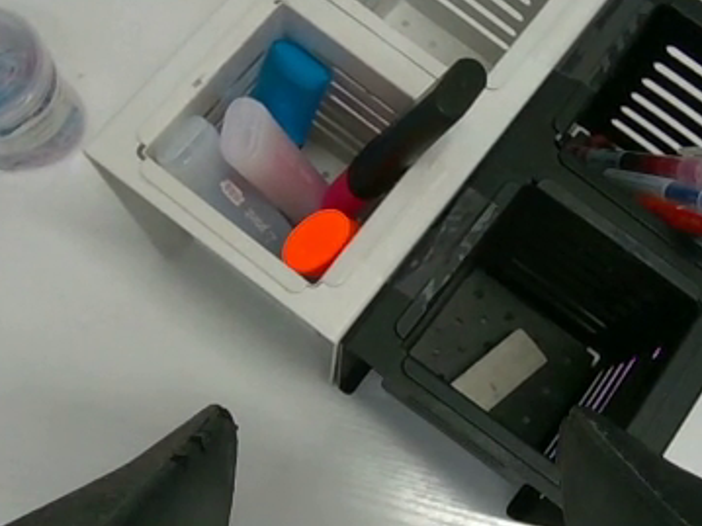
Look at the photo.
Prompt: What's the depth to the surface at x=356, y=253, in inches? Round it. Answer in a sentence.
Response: The depth of the surface at x=356, y=253 is 10in.

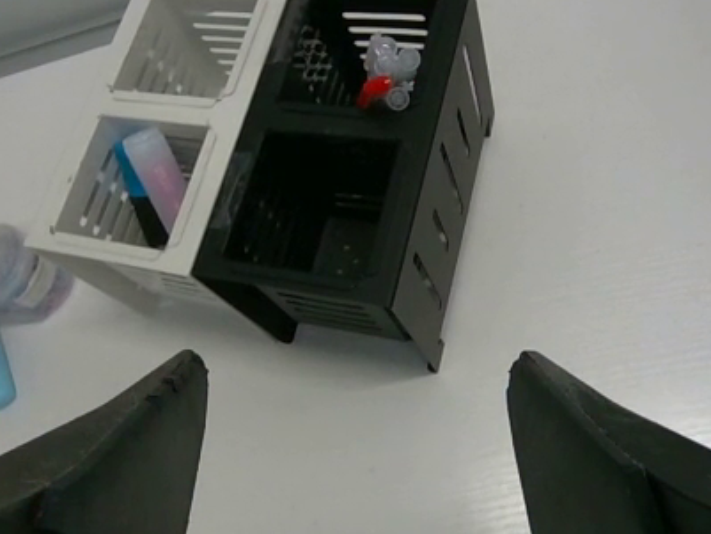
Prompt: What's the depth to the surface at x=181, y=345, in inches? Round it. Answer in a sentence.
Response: The depth of the surface at x=181, y=345 is 19in.

